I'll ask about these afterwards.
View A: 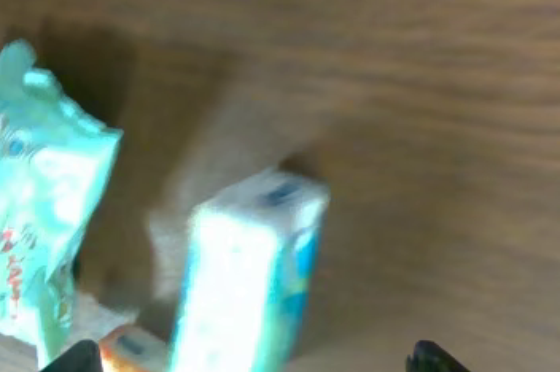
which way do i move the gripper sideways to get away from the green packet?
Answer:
right
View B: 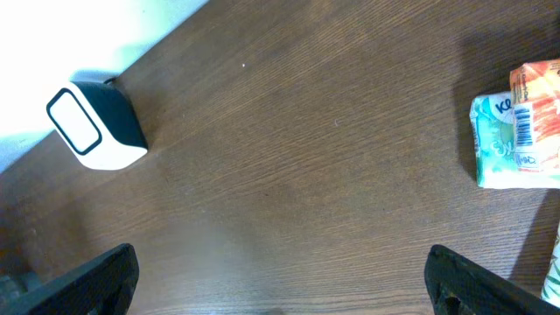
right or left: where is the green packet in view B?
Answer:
right
